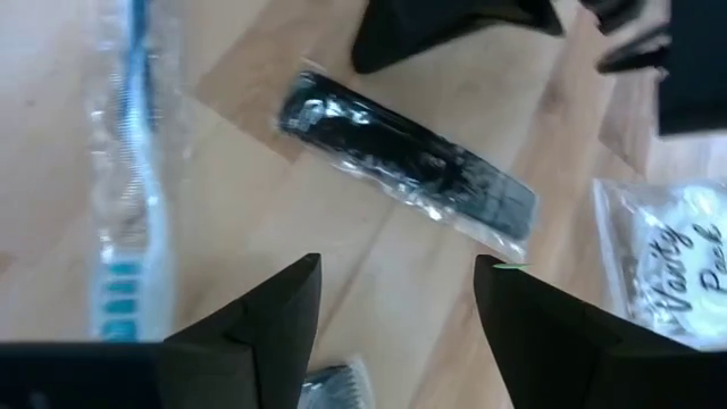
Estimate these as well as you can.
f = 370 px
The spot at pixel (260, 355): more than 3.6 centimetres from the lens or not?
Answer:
yes
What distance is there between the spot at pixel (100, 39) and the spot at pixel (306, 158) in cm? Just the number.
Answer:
8.2
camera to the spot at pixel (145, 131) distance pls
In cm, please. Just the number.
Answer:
12.7
